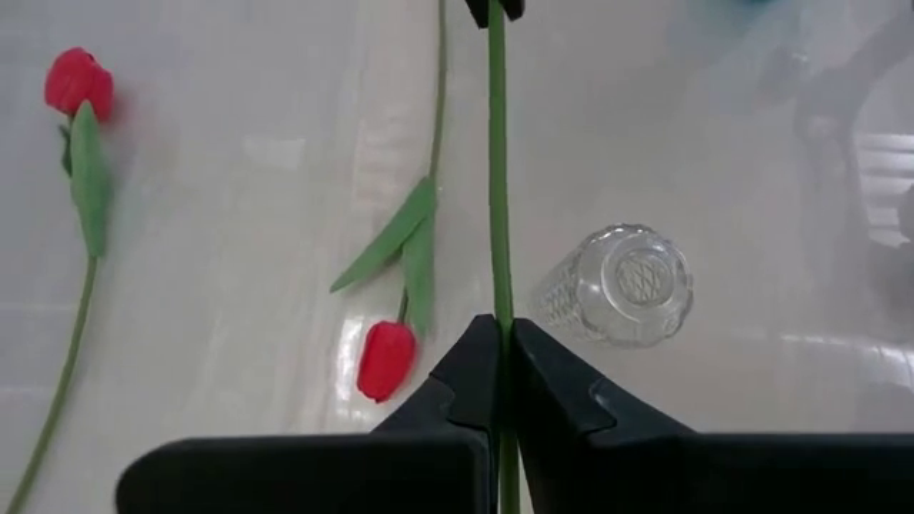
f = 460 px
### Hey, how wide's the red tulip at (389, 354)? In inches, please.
Roughly 1.1 inches.

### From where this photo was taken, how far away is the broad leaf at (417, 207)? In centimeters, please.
Roughly 31.1 centimeters.

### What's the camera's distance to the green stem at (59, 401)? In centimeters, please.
Roughly 29.0 centimeters.

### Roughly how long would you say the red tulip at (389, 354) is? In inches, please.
Roughly 1.9 inches.

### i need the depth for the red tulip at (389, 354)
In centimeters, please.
Roughly 27.4 centimeters.

